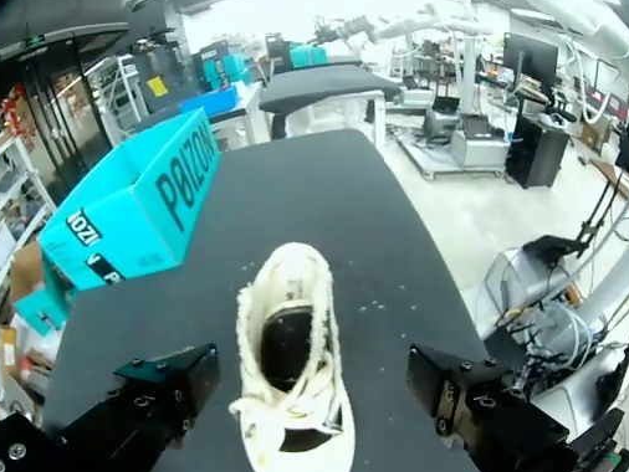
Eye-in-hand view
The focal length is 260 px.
Relative to the camera, the shoebox near column 137, row 215 sits at a depth of 0.30 m.
The z-distance from the camera to pixel column 526, row 149 is 1.42 m.
Looking through the camera, pixel column 231, row 117 is about 1.22 m away.
The distance from the camera to pixel column 394, row 437 is 0.18 m.
Relative to the camera, pixel column 154, row 108 sits at a depth of 1.41 m.
In this image, the depth of pixel column 347, row 50 is roughly 3.47 m.
From where the picture was taken, pixel column 153, row 113 is about 1.30 m away.
Pixel column 96, row 210 lies at roughly 0.28 m from the camera.
